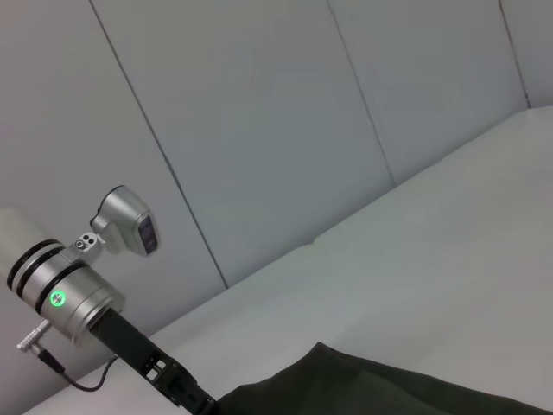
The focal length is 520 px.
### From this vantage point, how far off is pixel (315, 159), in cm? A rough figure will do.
about 94 centimeters

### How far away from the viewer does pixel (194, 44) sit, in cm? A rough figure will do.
about 83 centimeters

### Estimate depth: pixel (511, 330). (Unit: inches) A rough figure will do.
about 18 inches

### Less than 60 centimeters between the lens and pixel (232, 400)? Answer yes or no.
yes

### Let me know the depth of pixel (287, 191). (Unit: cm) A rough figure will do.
about 92 centimeters

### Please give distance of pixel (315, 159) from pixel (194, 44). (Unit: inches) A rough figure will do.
about 11 inches

